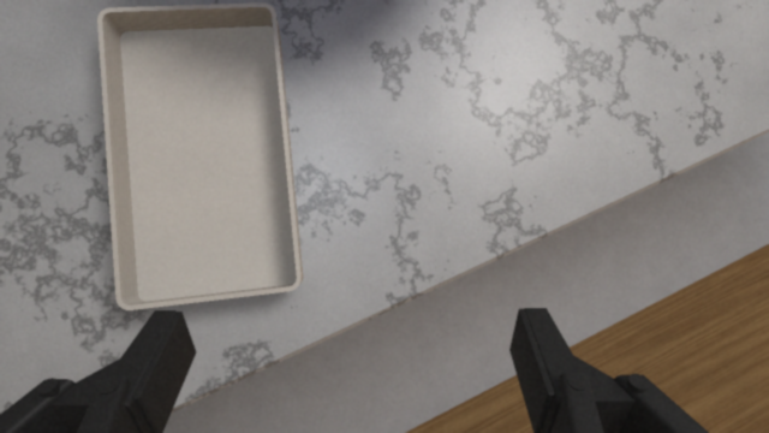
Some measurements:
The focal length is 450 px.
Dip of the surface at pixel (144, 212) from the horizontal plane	0 deg
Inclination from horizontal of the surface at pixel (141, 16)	88 deg
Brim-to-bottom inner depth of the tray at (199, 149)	1.6 centimetres
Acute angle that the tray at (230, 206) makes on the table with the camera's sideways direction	84 deg
